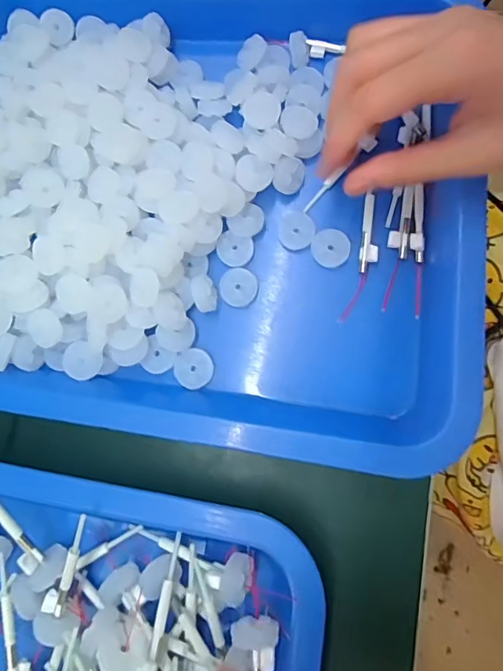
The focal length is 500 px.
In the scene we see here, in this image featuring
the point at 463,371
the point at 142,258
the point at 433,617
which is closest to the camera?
the point at 463,371

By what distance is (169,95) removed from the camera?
0.908ft

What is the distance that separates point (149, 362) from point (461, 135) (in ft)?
0.625

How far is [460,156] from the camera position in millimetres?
209

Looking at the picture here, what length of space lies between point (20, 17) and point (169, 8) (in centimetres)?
9.7

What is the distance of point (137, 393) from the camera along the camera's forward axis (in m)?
0.278

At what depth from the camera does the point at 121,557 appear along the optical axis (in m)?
0.274

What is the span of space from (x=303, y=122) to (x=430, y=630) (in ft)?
3.215

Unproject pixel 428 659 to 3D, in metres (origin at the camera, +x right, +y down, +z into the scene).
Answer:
(0.298, 0.535, 0.969)

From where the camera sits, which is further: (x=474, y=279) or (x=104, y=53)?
(x=104, y=53)

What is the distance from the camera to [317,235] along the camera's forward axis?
0.894 feet

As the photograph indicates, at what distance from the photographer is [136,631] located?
250 millimetres

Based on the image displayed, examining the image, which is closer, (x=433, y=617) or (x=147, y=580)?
(x=147, y=580)

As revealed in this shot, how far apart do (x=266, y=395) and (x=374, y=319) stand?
71 mm

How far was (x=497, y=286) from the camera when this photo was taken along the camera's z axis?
1.359ft

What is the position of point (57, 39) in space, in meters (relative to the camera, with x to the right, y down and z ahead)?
(-0.124, -0.190, 0.286)

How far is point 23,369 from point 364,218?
0.679 ft

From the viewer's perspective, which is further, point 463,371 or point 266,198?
point 266,198

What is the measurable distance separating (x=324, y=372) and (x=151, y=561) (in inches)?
5.00

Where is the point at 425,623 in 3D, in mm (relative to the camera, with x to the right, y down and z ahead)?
(299, 484, 977)

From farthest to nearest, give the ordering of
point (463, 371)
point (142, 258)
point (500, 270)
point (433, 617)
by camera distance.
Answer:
point (433, 617) → point (500, 270) → point (142, 258) → point (463, 371)

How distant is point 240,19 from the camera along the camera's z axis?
10.87 inches

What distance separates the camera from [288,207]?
0.917 feet
